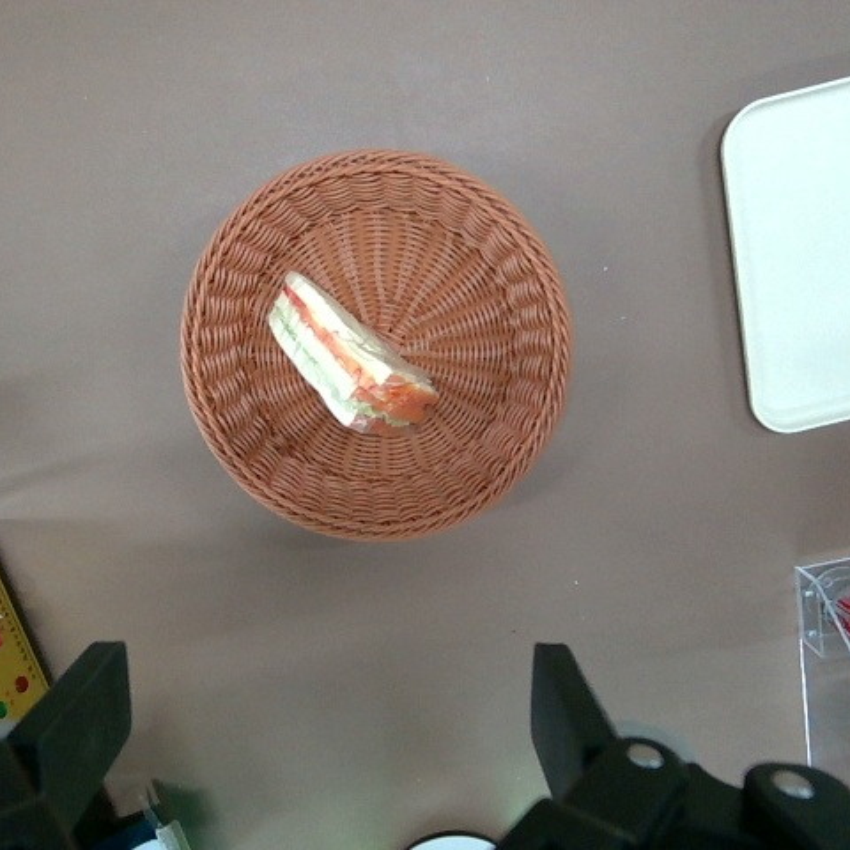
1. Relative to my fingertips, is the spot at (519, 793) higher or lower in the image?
In the image, the spot at (519, 793) appears lower than the fingertips.
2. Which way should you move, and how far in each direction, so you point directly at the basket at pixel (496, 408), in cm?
10.4 centimetres to the right and 0.7 centimetres up to line up with the basket at pixel (496, 408).
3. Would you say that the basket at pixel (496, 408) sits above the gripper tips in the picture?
Yes.
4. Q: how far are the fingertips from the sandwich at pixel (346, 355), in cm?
Roughly 31.8 centimetres.
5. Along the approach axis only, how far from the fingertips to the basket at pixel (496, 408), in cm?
40.3 centimetres in the pointing direction.
